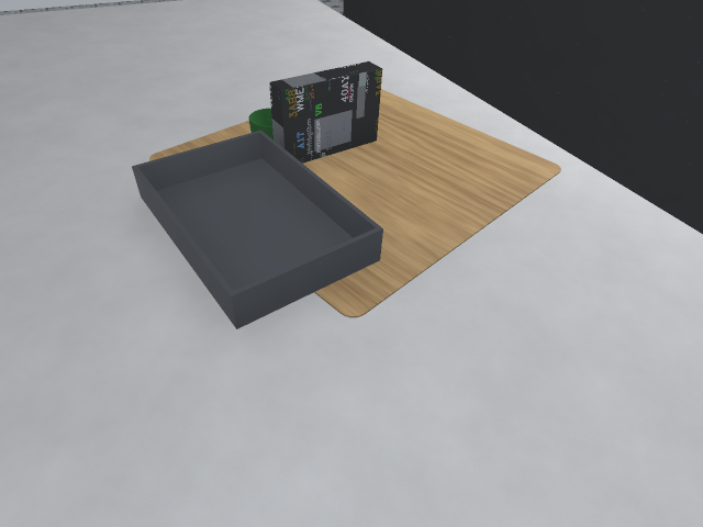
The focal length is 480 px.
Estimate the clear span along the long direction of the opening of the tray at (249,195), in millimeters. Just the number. 200
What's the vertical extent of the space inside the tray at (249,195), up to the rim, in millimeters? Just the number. 31
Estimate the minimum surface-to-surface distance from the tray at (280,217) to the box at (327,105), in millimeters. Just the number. 10
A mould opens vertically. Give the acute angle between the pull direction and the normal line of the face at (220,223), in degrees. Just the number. 0
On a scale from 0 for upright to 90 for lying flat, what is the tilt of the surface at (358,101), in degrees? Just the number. 0
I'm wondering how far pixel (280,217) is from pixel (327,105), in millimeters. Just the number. 144
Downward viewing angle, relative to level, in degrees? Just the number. 42
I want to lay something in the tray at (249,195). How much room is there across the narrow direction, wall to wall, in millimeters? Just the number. 130
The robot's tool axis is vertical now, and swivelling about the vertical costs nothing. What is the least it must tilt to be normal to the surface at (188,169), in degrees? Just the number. 90
